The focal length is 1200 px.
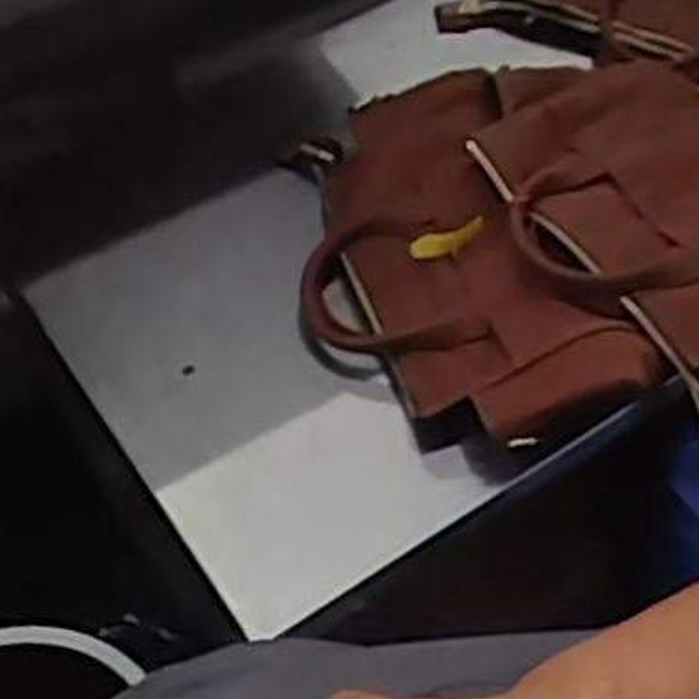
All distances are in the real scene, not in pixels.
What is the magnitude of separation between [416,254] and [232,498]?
0.204 meters

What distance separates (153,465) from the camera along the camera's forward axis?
32.66 inches

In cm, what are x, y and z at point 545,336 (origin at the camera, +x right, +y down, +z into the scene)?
(12.0, -0.8, 72.9)

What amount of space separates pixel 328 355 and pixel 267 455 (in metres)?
0.098

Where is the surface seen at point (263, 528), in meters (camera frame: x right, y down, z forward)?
(-0.051, 0.107, 0.725)

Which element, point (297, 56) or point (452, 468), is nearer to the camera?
point (452, 468)

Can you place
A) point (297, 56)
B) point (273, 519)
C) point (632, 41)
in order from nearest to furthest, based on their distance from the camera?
point (273, 519) → point (632, 41) → point (297, 56)

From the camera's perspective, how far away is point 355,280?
0.828 m

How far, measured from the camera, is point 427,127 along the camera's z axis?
856mm

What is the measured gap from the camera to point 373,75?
106.1cm

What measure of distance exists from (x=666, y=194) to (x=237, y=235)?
317 millimetres

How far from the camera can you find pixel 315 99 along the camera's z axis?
110.4cm

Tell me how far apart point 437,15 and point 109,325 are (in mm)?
401

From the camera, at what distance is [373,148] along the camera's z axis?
0.881 m

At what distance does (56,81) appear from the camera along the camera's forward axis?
3.865ft

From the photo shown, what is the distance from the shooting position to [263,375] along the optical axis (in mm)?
834

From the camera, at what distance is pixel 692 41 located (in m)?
0.910

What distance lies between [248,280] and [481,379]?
0.753 feet

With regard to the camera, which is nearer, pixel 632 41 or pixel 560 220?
pixel 560 220

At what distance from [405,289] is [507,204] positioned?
0.288ft

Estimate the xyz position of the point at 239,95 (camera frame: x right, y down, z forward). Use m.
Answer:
(-0.097, -0.225, 1.072)

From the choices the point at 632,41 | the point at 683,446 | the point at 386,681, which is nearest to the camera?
the point at 386,681

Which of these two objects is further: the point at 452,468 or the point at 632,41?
the point at 632,41
